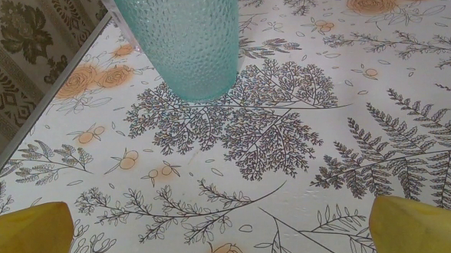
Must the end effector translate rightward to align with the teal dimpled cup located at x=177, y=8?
No
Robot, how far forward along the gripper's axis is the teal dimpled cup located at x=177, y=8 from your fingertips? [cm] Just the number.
9.4
